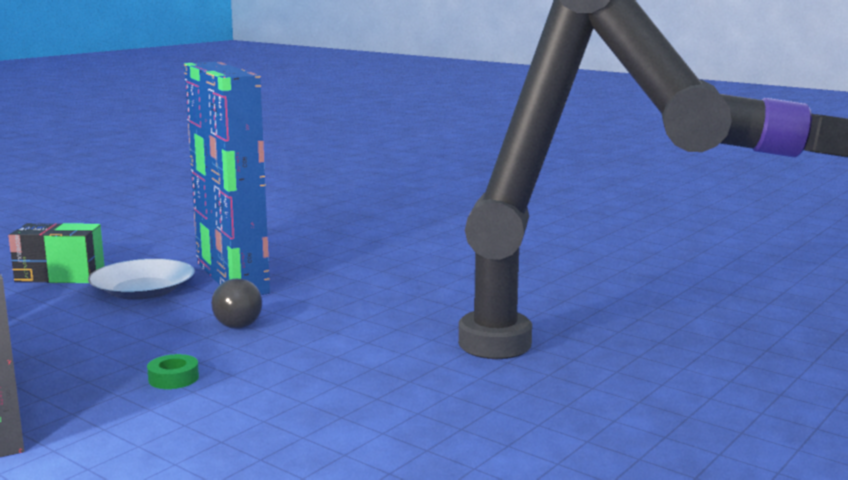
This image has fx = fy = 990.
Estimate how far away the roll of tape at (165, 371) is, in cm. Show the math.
Physical span ≈ 5.7 cm
Opposite edges: (147, 371), (198, 371)
Span in pixels = 198 − 147 = 51 px
Distance = focal length × physical span / span in pixels = 990 × 5.7 / 51 = 110.6 cm
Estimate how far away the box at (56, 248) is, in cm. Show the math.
Physical span ≈ 9.0 cm
Opposite edges: (56, 223), (56, 282)
Span in pixels = 282 − 223 = 59 px
Distance = focal length × physical span / span in pixels = 990 × 9.0 / 59 = 151.0 cm
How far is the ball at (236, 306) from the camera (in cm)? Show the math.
Physical span ≈ 6.5 cm
Opposite edges: (236, 278), (236, 328)
Span in pixels = 328 − 278 = 50 px
Distance = focal length × physical span / span in pixels = 990 × 6.5 / 50 = 128.7 cm
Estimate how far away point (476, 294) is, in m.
1.23
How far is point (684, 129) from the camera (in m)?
1.07
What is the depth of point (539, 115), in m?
1.14
